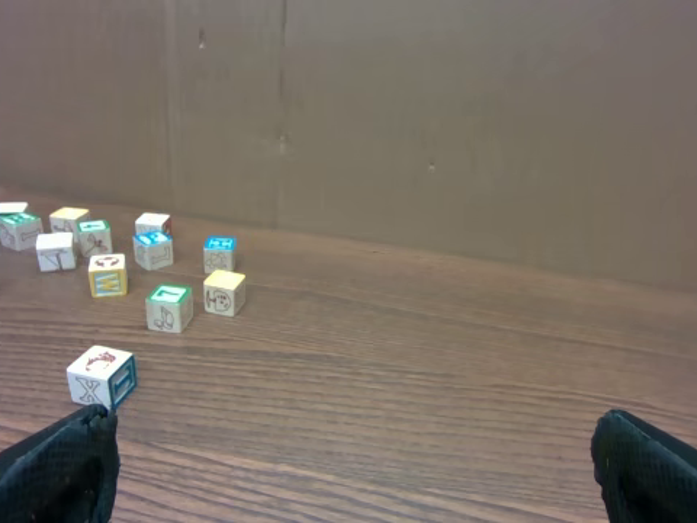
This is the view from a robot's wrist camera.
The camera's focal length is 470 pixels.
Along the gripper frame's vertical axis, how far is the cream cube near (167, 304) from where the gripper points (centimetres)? It's 13.0 cm down.
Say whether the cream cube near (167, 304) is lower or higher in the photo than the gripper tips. The cream cube near (167, 304) is higher in the photo.
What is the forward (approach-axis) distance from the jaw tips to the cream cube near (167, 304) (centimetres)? 27.6 cm more.
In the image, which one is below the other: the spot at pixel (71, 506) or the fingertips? The spot at pixel (71, 506) appears below the fingertips in the image.
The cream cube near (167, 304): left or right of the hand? Should be left.
